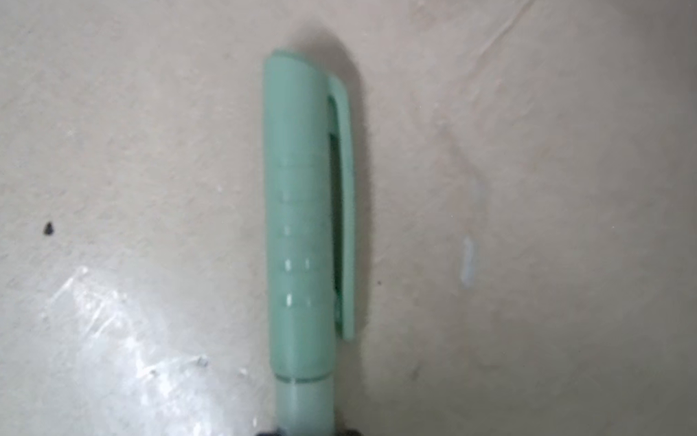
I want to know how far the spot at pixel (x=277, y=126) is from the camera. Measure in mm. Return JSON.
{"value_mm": 88}

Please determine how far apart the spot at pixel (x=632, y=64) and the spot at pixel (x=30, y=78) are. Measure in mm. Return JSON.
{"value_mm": 129}

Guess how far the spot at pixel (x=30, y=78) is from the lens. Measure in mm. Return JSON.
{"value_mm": 101}

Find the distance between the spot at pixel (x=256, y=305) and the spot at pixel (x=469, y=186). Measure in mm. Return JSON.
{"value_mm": 51}

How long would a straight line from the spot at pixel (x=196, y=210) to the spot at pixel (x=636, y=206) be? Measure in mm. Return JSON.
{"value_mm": 89}

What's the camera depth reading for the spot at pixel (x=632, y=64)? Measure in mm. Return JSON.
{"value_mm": 94}

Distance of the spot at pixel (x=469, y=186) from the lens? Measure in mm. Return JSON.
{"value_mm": 97}

